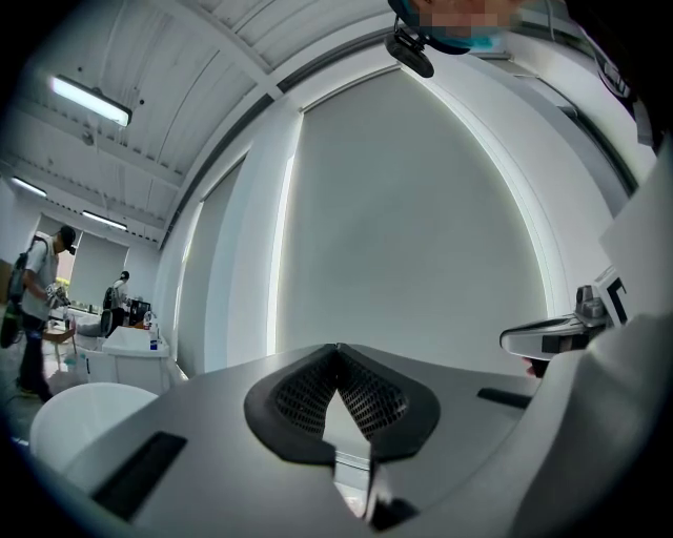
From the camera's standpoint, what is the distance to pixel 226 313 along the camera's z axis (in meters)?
0.416

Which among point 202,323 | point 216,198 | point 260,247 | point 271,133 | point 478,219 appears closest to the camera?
point 478,219

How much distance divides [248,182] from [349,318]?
66.3 centimetres

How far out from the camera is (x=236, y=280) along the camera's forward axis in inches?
18.18

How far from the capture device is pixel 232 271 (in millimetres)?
454

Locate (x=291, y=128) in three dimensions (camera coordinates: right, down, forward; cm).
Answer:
(-29.7, -91.2, 82.1)

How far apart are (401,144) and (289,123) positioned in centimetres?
82.4

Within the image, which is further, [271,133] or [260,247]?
[271,133]

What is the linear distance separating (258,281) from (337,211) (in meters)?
0.368

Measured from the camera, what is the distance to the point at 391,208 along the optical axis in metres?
0.424

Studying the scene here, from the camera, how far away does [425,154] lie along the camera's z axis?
0.409m

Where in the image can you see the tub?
[74, 415]

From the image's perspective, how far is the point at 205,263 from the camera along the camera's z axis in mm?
1096

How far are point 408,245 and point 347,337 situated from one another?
0.938 feet

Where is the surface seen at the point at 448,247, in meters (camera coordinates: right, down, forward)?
(0.264, -0.049, 0.332)

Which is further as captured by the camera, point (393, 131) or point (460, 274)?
point (393, 131)

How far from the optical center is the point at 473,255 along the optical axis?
29.9 cm

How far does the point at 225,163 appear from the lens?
134.9 cm
